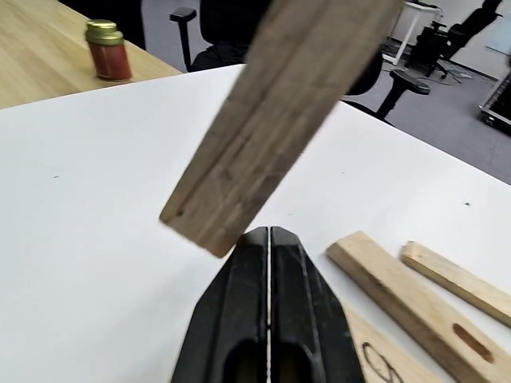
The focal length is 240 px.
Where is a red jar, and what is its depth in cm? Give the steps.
Position in the image: (109, 50)
Endpoints: (91, 54), (124, 47)
Span in pixels = sqrt((124 - 91)^2 + (54 - 47)^2) = 34 px
True span: about 5.3 cm
Depth = focal length * true span / span in pixels = 240 * 5.3 / 34 = 37.4 cm
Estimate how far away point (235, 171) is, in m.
0.085
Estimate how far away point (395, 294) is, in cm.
18.0
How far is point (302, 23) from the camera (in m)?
0.070
